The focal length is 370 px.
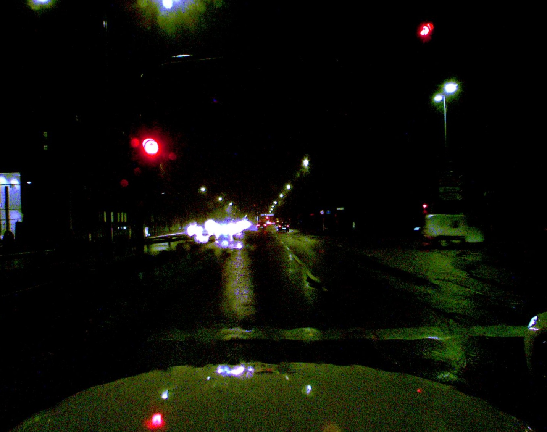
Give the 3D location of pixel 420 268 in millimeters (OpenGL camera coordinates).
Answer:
(4623, -1644, -11831)

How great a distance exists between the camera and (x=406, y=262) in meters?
13.6

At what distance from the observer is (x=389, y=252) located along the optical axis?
17.7m

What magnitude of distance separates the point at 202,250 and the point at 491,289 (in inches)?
441

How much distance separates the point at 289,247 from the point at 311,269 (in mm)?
8969

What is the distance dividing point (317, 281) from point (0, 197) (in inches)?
1124

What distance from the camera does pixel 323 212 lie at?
53165 millimetres

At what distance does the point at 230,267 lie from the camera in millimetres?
12813

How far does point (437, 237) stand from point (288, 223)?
38.2m

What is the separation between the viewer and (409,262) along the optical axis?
13.6m

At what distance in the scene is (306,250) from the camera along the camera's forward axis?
19.1 m

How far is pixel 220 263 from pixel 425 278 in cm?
739

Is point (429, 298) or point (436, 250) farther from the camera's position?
point (436, 250)

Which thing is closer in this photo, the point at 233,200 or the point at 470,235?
the point at 470,235

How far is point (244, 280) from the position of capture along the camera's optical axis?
32.7 feet

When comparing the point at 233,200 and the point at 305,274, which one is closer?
the point at 305,274

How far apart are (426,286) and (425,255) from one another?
7.62 metres

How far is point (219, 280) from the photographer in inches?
390

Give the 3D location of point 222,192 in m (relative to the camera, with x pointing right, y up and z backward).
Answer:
(-6.30, 2.88, -45.62)

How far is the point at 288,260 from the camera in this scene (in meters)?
15.0

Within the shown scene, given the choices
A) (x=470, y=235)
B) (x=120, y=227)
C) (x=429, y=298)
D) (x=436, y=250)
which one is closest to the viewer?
(x=429, y=298)

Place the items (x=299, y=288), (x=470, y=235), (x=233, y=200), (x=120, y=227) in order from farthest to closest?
(x=120, y=227) > (x=233, y=200) > (x=470, y=235) > (x=299, y=288)

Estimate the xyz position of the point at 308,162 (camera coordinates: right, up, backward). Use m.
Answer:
(5.52, 8.37, -59.10)
